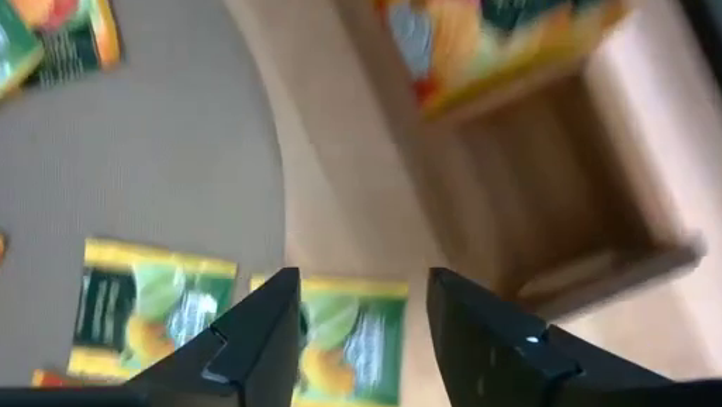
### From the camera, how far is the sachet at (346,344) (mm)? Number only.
219

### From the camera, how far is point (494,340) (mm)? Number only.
76

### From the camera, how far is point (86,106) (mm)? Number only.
221

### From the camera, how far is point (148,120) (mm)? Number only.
222

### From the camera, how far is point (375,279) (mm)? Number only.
223

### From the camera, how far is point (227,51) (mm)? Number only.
224

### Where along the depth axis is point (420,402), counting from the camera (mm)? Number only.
222

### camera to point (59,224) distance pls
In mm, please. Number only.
220

